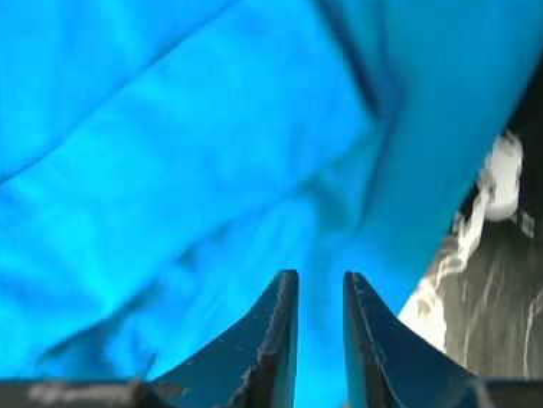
You're trying to reach the blue cloth at (164, 84). Move left or right? left
How far in front of the tool tip does the blue cloth at (164, 84) sit along the tool axis, ignoring sideways offset? 6.1 cm
